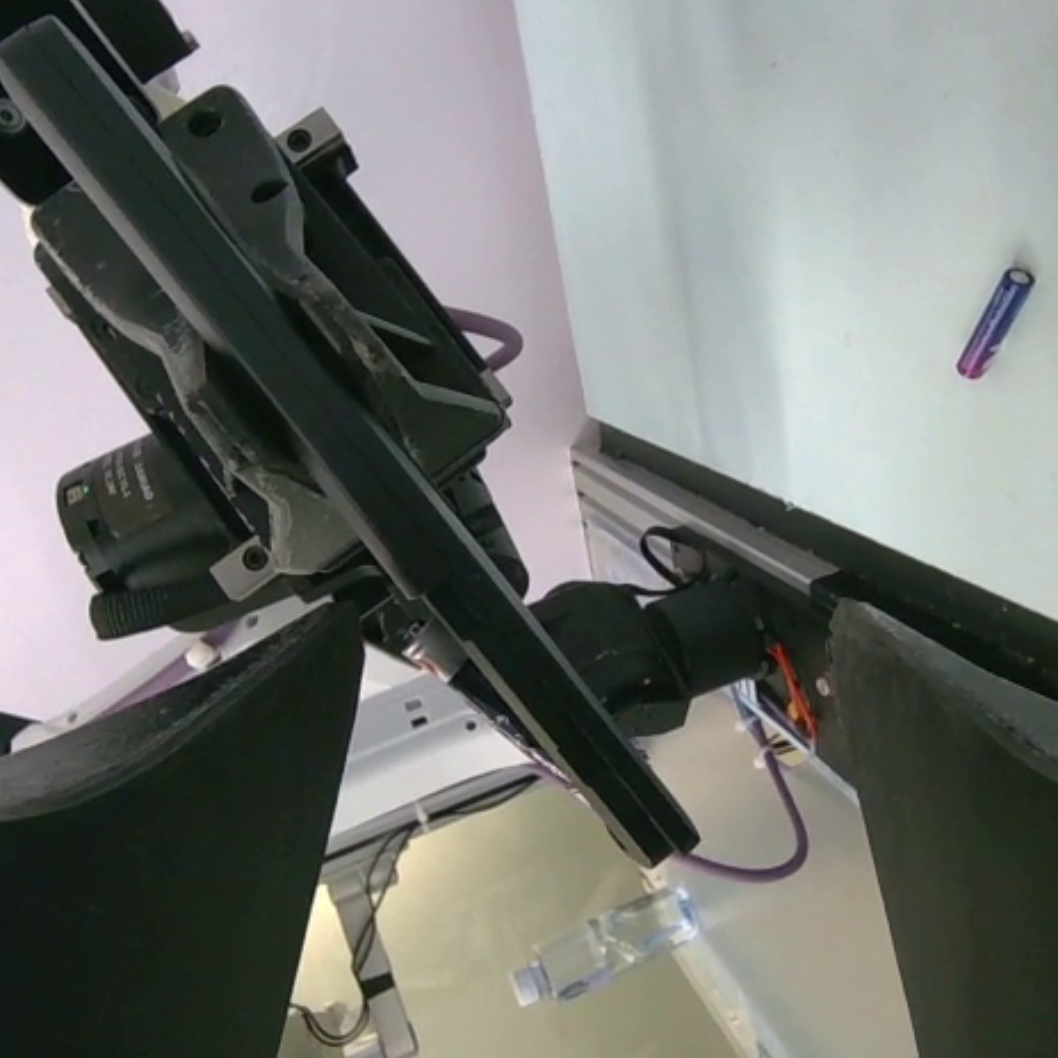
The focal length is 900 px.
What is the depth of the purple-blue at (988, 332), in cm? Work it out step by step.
True size ~ 4.3 cm
Edge pixels: (964, 377), (1023, 270)
Apparent size = sqrt((1023 - 964)**2 + (377 - 270)**2) = 122 px
Distance = focal length * true size / apparent size = 900 * 4.3 / 122 = 31.7 cm
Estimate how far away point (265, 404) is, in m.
0.126
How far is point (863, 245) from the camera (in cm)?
37.1
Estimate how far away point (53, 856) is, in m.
0.065
